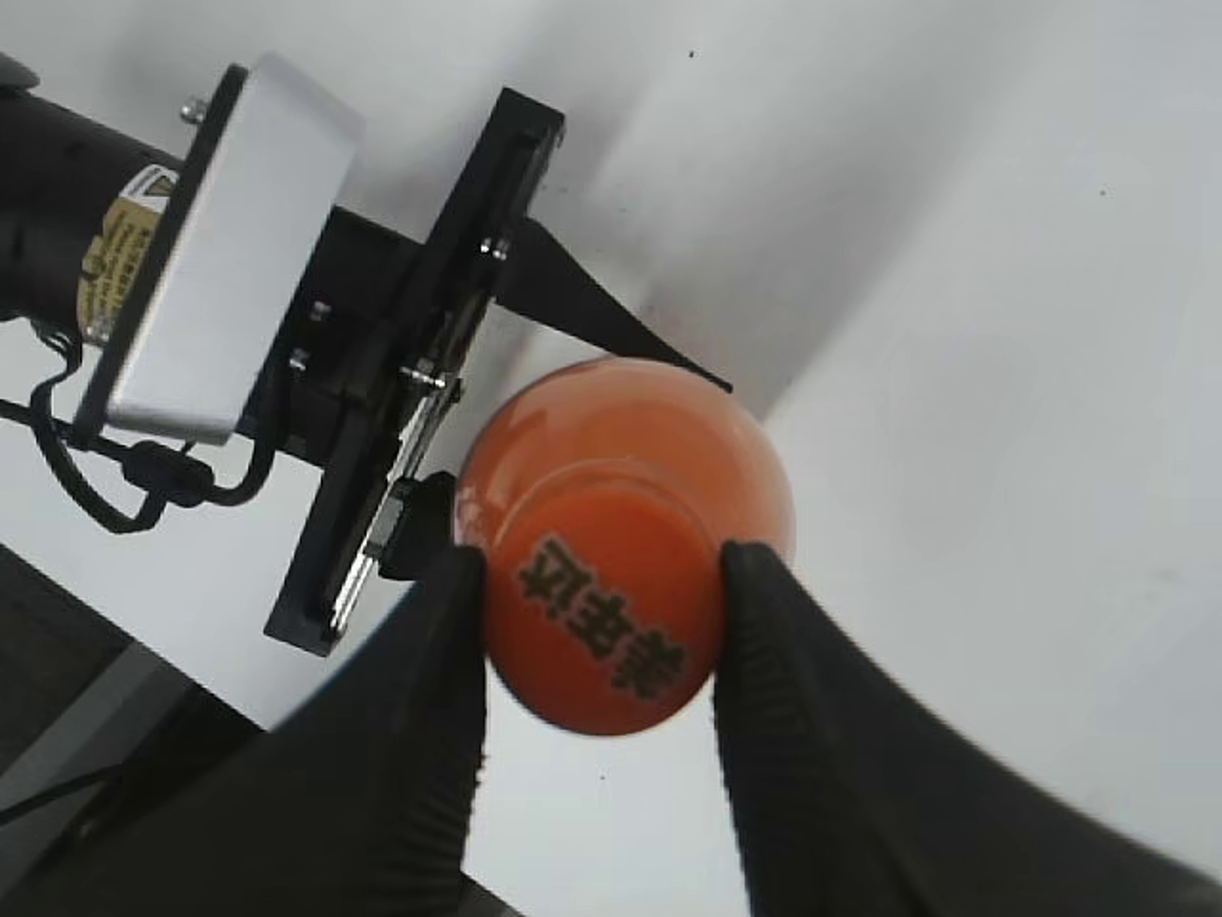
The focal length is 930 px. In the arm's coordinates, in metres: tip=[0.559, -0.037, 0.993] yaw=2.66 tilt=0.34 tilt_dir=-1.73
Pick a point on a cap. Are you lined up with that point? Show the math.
Cap: pixel (606, 604)
Going straight down, the gripper lands at: (606, 620)
Offset right in the picture ≈ 0.001 m
Offset up in the picture ≈ 0.006 m
Picture right, in the arm's axes = (cos(yaw), sin(yaw)) = (cos(2.66), sin(2.66)) = (-0.886, 0.463)
Picture up, in the arm's axes = (-sin(yaw), cos(yaw)) = (-0.463, -0.886)
Move = offset right × picture right + offset up × picture up = 0.001 × (-0.886, 0.463) + 0.006 × (-0.463, -0.886) = (-0.004, -0.005) m
New position = tip + move = (0.559, -0.037) + (-0.004, -0.005) = (0.555, -0.042) m
Distance to move = √((-0.004)² + (-0.005)²) = 0.006 m
Lined up (within 0.02 m)? 0.006 < 0.02, so yes
